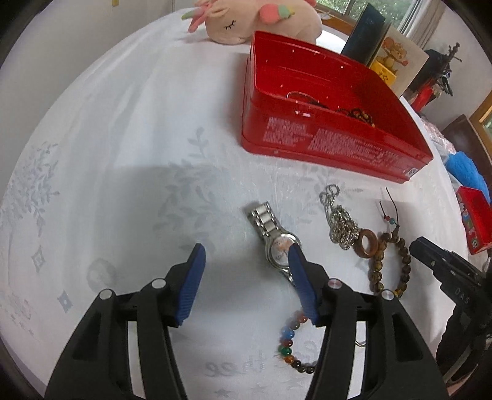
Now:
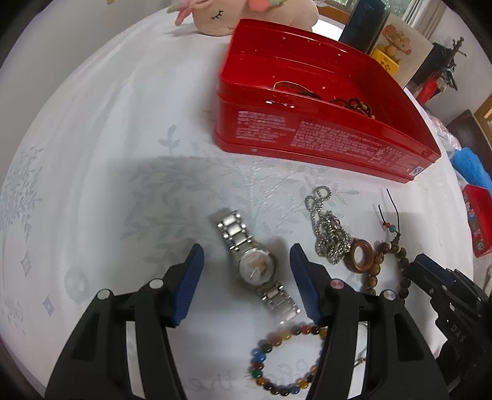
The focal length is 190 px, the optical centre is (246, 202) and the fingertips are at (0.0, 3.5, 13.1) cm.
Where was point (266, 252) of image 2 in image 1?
[293, 237]
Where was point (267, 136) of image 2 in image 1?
[289, 140]
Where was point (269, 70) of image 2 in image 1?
[283, 81]
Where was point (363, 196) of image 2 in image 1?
[366, 193]
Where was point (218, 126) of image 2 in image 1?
[245, 130]
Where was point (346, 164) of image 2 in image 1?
[352, 166]
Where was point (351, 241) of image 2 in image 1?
[359, 230]
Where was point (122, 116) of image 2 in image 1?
[146, 116]
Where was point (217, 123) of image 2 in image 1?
[245, 127]
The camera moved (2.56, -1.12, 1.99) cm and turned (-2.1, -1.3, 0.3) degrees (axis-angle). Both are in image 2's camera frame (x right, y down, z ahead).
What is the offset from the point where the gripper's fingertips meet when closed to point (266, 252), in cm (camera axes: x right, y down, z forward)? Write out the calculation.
In image 1: (293, 237)
Lens distortion: small
Corrected for the turn = (293, 237) rotated by (2.1, 1.3, -0.3) degrees = (297, 230)
Parallax in x = 297 - 266 = 31 px
Pixels from centre = 297 - 246 = 51 px
Depth = (focal length · move right - pixels from centre · move ahead) / parallax = (190 · 2.56 - 51 · 1.99) / 31 = (486.4 - 101.49) / 31 = 384.91 / 31 = 12.4 cm
Right of the camera = (x - centre x) · depth / focal length = (266 - 246) · 12.4 / 190 = 1.3 cm
Down from the camera = (y - centre y) · depth / focal length = (252 - 202) · 12.4 / 190 = 3.3 cm
From the fingertips = (right, down, depth) - fingertips = (1.3, 3.3, 12.4) - (0.0, 3.5, 13.1) = (1.3, -0.2, -0.7) cm
Is that point where the fingertips would close? yes
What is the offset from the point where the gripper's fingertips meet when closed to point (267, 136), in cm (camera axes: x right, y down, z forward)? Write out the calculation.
In image 1: (289, 140)
Lens distortion: small
Corrected for the turn = (289, 140) rotated by (2.1, 1.3, -0.3) degrees = (294, 132)
Parallax in x = 294 - 267 = 27 px
Pixels from centre = 294 - 246 = 48 px
Depth = (focal length · move right - pixels from centre · move ahead) / parallax = (190 · 2.56 - 48 · 1.99) / 27 = (486.4 - 95.52) / 27 = 390.88 / 27 = 14.5 cm
Right of the camera ≈ 1.7 cm
Down from the camera ≈ -5.2 cm
From the fingertips = (right, down, depth) - fingertips = (1.7, -5.2, 14.5) - (0.0, 3.5, 13.1) = (1.7, -8.7, 1.4) cm
Is that point where the fingertips would close? no
